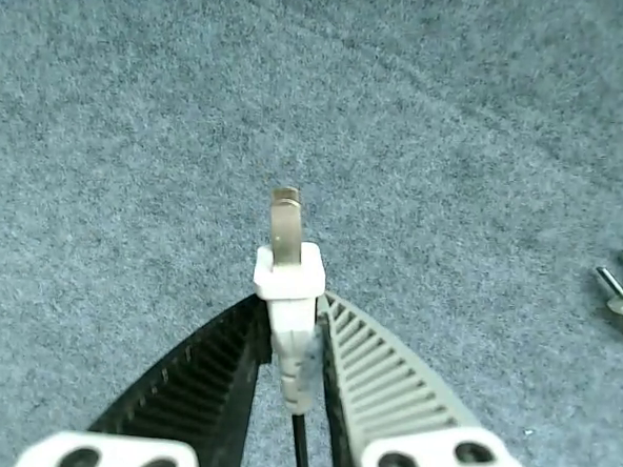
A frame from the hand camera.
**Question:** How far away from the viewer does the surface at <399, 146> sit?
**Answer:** The depth is 20 cm.

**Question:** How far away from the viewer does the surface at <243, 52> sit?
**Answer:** The depth is 20 cm.

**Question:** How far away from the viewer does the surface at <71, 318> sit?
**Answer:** The depth is 23 cm.

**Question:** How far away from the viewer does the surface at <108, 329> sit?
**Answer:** The depth is 23 cm.

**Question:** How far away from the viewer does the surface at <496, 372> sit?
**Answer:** The depth is 21 cm.

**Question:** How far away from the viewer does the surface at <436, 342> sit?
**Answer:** The depth is 21 cm.

